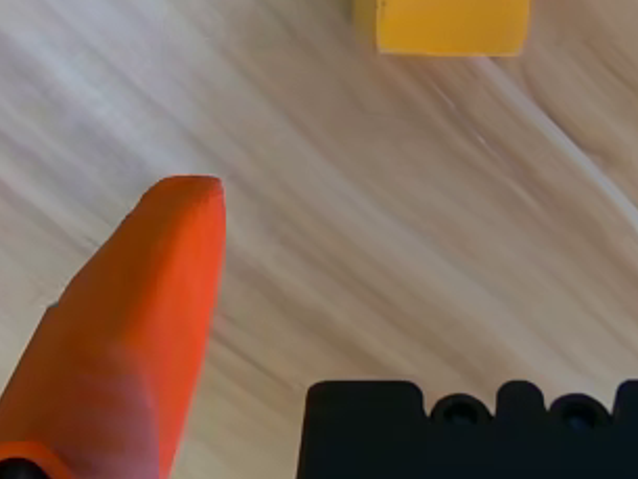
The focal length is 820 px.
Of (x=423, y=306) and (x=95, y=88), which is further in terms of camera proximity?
(x=423, y=306)

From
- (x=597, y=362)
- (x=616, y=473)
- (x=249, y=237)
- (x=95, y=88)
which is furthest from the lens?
(x=597, y=362)

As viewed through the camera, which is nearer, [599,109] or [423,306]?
[599,109]

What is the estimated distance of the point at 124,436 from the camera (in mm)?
106

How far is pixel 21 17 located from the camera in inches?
8.83

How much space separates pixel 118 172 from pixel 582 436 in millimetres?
190

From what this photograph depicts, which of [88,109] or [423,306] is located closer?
[88,109]

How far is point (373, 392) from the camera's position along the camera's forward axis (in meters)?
0.081

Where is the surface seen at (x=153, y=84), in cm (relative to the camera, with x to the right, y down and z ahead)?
(-4.6, -4.4, 23.4)

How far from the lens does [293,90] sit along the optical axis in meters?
0.237

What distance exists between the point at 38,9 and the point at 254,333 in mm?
114

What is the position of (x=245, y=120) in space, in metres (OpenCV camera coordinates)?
(-0.021, -0.035, 0.240)

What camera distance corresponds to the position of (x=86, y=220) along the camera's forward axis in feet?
0.812

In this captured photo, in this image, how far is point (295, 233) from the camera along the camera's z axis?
25.4cm

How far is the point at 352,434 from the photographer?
7.7 cm

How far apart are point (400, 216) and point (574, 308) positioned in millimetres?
71

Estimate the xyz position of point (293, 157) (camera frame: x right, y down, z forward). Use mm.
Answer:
(-7, -24, 245)

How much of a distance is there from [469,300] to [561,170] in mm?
52

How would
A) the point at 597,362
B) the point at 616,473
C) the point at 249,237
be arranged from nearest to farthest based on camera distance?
the point at 616,473, the point at 249,237, the point at 597,362

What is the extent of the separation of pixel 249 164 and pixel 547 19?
98 mm

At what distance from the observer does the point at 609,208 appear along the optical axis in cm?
26.0

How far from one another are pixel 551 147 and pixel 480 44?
2.59 inches

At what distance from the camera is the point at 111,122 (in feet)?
0.777
